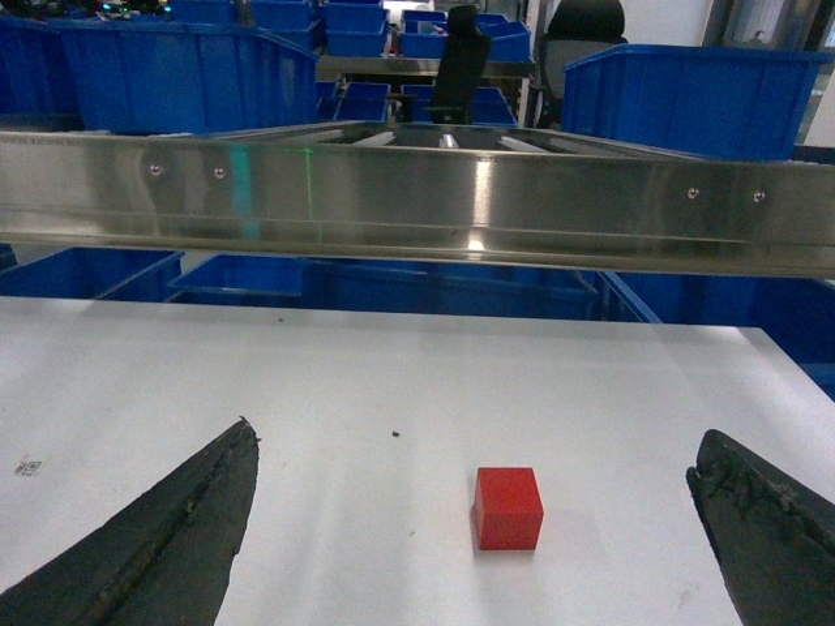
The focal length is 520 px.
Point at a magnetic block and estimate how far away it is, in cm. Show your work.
Pixel: (508, 506)
Opposite edges: (508, 467), (508, 549)
Span in pixels = 549 - 467 = 82 px
Real span ~ 4.8 cm
Distance = focal length * real span / span in pixels = 520 * 4.8 / 82 = 30.4 cm
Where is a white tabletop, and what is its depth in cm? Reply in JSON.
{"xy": [328, 393], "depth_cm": 44.1}
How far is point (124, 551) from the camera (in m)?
0.066
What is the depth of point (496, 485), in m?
0.315
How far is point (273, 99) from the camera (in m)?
0.965
